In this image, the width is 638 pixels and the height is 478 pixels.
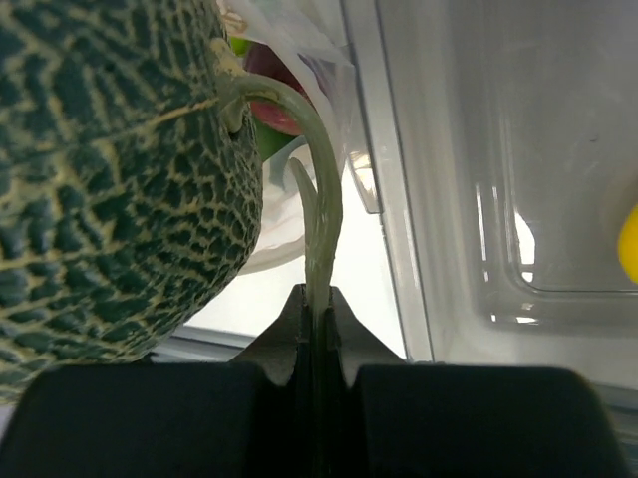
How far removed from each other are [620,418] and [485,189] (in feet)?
0.697

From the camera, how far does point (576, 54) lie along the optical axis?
0.228 meters

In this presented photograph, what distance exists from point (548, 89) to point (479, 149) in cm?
5.3

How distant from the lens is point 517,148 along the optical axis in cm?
26.0

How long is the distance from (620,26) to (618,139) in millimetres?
63

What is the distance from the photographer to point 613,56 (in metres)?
0.221

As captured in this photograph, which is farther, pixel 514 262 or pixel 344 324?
pixel 514 262

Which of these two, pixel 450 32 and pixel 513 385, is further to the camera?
pixel 450 32

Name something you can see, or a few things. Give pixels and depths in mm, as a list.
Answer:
- grey tub [498,199]: 277 mm

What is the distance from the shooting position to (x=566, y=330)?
0.293 metres

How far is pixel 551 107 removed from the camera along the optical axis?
0.243 meters

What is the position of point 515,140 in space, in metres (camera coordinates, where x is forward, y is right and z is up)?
(0.259, 0.129, 0.068)

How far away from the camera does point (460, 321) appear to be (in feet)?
1.076

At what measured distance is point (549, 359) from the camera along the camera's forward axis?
0.308 meters

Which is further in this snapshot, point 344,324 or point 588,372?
point 588,372

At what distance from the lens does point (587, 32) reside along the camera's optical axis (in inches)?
8.74

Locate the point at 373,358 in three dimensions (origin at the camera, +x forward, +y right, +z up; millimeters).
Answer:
(79, 10, -23)

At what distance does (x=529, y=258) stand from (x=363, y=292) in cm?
13.9
